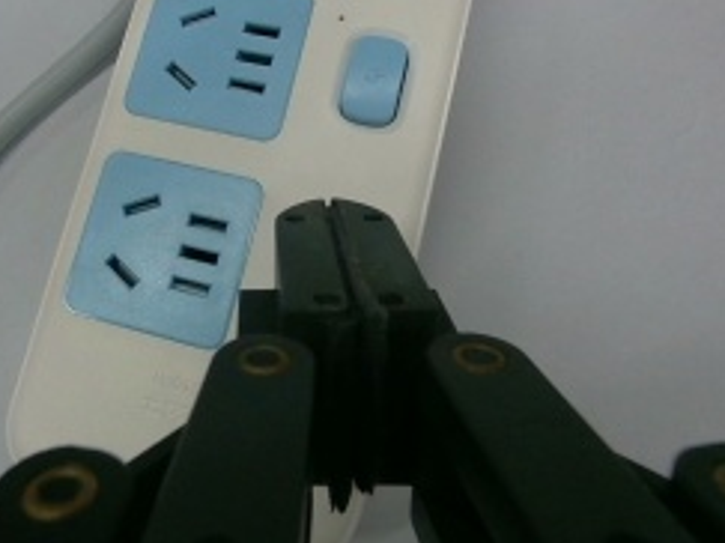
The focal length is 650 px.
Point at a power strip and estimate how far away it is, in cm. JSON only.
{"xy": [272, 88], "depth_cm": 13.2}
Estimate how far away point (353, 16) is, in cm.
13.3
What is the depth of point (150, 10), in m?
0.141
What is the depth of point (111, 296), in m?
0.127
